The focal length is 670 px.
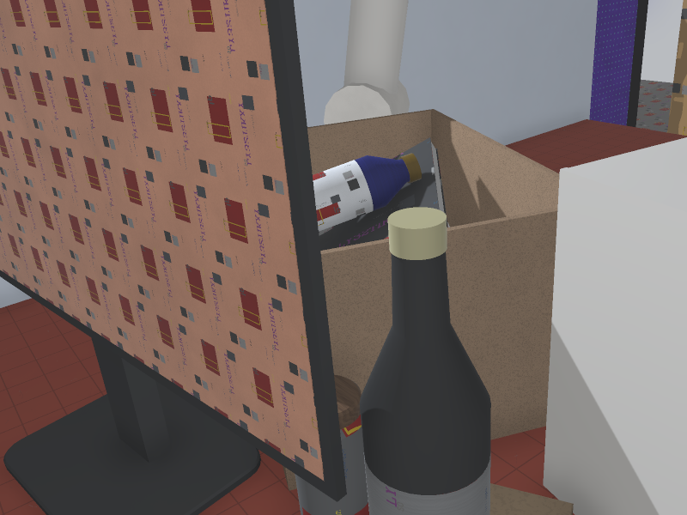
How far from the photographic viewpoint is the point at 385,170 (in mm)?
699

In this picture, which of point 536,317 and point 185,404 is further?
point 185,404

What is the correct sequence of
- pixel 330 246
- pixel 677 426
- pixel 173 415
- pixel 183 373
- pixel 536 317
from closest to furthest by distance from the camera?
pixel 677 426
pixel 183 373
pixel 536 317
pixel 173 415
pixel 330 246

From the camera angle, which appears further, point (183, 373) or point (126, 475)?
point (126, 475)

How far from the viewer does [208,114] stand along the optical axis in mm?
337

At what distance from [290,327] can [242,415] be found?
0.352 ft

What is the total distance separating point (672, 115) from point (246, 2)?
7.422 feet

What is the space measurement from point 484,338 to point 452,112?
0.877 meters

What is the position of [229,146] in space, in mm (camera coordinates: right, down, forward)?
(-56, -55, 334)

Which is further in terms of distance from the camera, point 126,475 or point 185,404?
point 185,404

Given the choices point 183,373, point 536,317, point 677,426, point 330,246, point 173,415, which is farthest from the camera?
point 330,246

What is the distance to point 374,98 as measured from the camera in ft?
3.110

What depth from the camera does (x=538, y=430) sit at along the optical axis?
0.636 m

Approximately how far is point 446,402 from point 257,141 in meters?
0.168

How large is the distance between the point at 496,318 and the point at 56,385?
51.2cm

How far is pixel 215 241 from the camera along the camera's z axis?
376 millimetres

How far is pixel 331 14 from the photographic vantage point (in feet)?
3.740

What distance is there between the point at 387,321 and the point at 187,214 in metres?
0.219

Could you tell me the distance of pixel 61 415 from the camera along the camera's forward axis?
28.37 inches

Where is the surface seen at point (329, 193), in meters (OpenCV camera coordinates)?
(-0.014, -0.065, 0.687)

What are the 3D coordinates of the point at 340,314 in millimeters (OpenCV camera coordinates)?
(-2, 45, 535)

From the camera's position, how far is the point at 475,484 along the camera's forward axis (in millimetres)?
381

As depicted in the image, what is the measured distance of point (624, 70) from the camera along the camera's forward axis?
215.1cm
